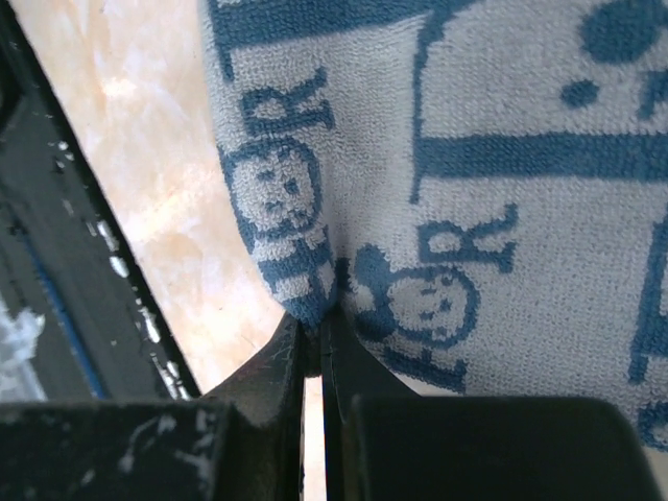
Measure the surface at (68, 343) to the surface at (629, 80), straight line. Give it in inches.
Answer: about 10.3 inches
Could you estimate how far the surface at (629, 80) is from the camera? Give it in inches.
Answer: about 3.5 inches
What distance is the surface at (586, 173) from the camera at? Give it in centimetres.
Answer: about 9.5 centimetres
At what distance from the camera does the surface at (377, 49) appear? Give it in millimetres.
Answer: about 110 millimetres
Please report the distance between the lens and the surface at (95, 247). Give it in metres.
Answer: about 0.218 metres
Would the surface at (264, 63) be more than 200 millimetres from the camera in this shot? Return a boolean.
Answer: false
